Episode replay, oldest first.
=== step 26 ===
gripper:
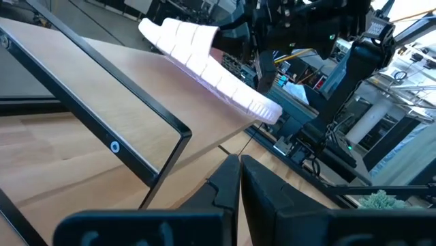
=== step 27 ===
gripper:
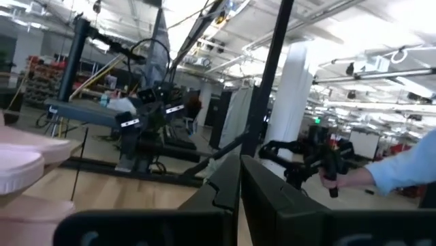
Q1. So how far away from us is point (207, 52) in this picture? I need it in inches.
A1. 166.9

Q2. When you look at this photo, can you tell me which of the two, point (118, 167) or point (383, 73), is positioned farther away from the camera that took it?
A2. point (383, 73)

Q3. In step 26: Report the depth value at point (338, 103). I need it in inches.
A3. 23.9

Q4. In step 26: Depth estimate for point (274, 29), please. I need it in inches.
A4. 10.5

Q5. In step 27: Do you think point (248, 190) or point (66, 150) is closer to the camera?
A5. point (248, 190)

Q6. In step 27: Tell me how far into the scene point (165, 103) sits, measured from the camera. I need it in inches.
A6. 22.8

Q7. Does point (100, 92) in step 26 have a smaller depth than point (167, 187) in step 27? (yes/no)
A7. yes

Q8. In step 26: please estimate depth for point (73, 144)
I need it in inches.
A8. 10.9

